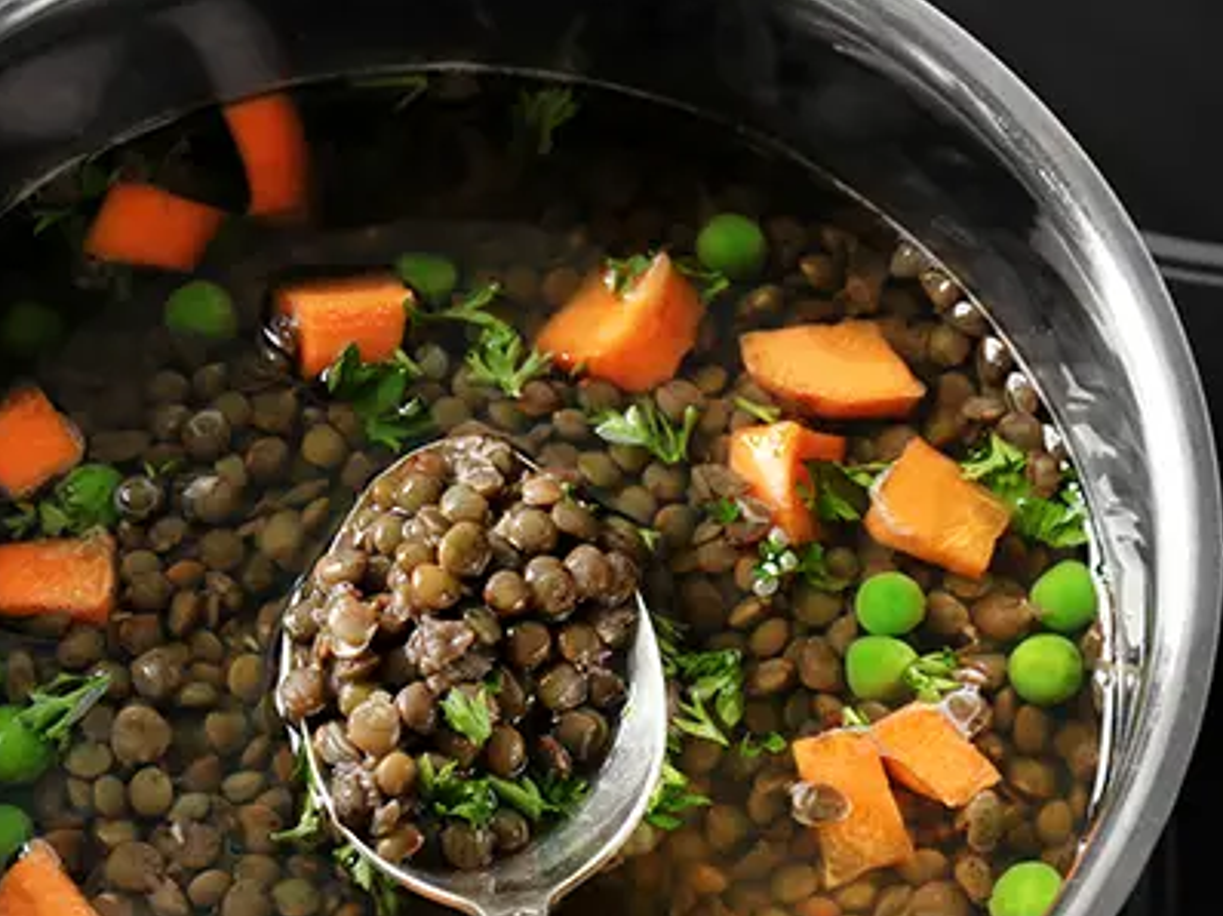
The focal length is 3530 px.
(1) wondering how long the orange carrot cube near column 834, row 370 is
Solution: 2.3 cm.
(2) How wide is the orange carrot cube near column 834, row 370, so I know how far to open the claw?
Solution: 1.1 cm.
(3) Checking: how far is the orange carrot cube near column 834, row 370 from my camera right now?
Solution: 42.7 cm.
